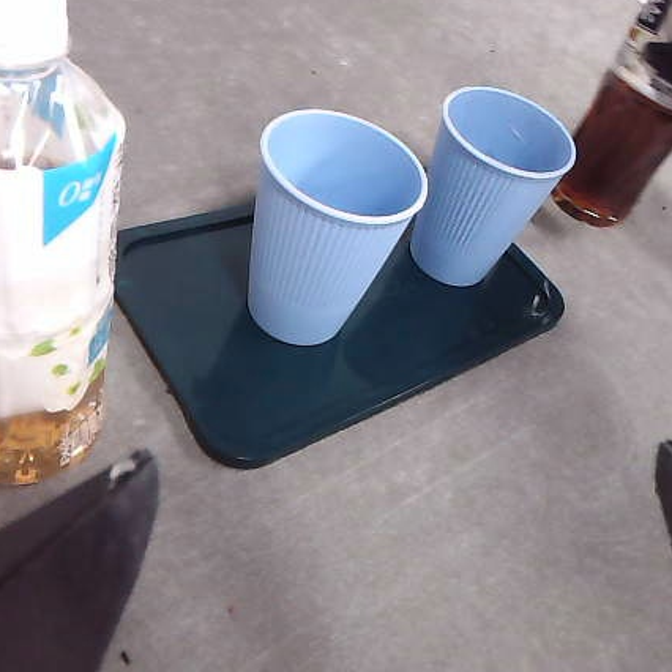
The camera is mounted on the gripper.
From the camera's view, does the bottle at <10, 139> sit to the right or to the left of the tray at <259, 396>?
left
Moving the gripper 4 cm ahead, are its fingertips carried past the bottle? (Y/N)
N
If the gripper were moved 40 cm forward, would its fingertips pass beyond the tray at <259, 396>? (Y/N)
Y
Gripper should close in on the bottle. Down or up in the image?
up
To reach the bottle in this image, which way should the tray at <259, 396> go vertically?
up
